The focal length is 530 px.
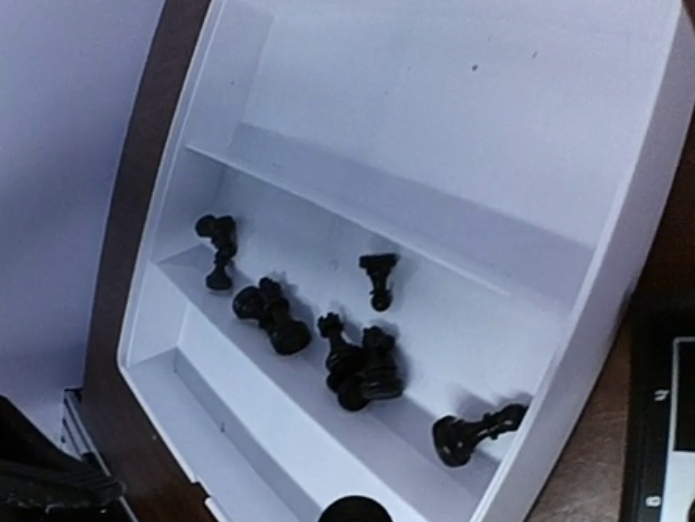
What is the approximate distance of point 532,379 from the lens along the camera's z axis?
17.4 centimetres

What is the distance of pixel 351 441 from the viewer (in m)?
0.20

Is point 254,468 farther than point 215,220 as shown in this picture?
No

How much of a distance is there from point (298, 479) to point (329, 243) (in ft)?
0.40

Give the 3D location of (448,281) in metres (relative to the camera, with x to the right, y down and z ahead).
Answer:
(0.039, 0.008, 0.205)

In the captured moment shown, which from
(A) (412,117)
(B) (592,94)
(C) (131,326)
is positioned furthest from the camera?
(C) (131,326)

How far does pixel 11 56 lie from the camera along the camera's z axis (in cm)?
44.1

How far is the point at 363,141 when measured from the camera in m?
0.25

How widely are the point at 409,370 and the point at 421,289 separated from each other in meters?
0.03

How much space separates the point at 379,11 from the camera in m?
0.25

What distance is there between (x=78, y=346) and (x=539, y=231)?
1.870 feet

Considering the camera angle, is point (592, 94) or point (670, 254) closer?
point (670, 254)

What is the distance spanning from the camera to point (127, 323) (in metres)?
0.35

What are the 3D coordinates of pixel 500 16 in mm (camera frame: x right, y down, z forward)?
(63, -101, 195)

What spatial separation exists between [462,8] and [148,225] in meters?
0.23

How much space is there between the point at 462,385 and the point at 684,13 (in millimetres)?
150

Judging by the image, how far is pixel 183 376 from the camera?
349 mm

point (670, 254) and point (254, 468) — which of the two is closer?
point (670, 254)

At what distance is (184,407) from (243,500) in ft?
0.30

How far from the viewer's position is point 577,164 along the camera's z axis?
0.17 meters

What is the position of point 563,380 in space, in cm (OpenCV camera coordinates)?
(6.0, 3.3, 13.7)

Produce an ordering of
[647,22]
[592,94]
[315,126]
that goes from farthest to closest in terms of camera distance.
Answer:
[315,126], [592,94], [647,22]

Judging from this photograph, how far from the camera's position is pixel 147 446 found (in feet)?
1.32
